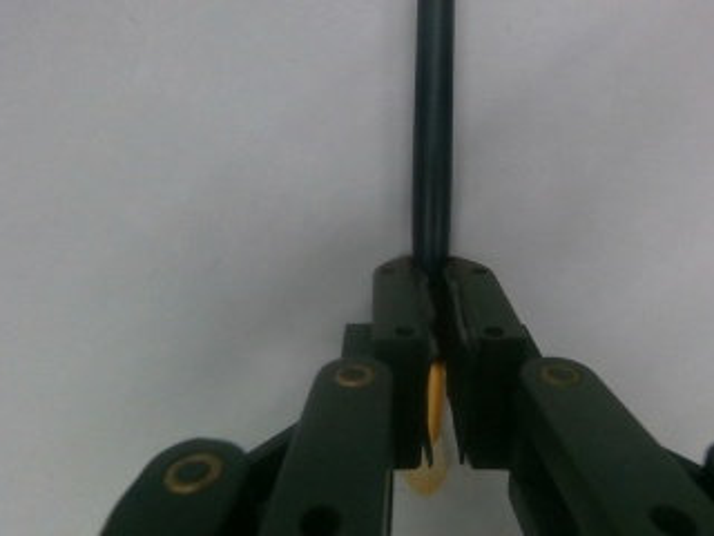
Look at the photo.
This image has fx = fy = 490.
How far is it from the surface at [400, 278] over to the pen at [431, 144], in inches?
1.2

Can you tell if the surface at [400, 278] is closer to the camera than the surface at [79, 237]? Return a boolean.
True

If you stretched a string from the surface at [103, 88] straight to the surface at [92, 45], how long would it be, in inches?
0.3

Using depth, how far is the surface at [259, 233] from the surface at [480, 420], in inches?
2.3

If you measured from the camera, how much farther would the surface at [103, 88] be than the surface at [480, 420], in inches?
1.0

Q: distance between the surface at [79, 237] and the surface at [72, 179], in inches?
0.5

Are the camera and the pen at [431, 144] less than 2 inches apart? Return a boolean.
False

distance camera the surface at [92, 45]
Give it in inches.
3.8

